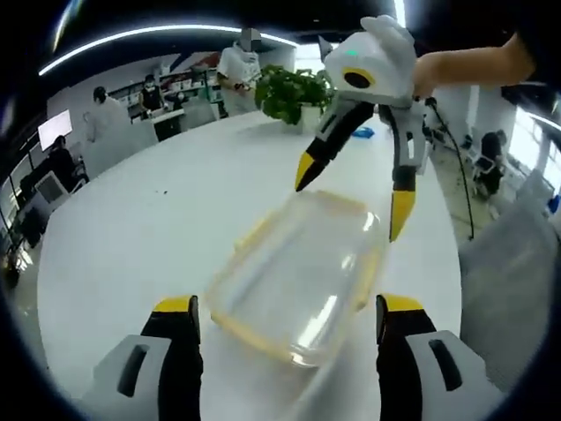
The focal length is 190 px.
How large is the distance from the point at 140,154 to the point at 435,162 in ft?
13.020

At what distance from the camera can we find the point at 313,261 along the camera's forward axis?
0.205m

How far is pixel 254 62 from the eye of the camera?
1202mm

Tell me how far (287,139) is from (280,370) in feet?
2.146

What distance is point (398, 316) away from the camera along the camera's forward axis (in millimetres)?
70

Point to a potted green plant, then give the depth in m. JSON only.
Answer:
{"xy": [295, 90], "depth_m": 0.556}

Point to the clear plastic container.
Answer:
(299, 272)

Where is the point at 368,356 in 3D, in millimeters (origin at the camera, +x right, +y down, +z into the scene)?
(85, 145, 128)

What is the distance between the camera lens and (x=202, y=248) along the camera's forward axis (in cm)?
24.9

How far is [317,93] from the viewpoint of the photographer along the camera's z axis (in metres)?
0.594

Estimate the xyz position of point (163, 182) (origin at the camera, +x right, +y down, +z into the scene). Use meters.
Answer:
(-0.307, -0.073, 0.419)

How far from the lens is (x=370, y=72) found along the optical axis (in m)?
0.105

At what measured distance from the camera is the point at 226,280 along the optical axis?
195 mm

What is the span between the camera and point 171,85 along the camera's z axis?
340.7 cm

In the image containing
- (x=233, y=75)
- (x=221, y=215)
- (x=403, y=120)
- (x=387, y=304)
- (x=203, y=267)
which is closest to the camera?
(x=387, y=304)

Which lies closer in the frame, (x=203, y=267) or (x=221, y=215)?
(x=203, y=267)

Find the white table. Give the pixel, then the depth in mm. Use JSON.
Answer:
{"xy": [131, 229], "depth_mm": 279}

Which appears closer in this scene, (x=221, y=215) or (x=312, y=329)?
(x=312, y=329)

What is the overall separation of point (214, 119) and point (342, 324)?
104.94 inches

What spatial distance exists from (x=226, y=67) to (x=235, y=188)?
1.403 m
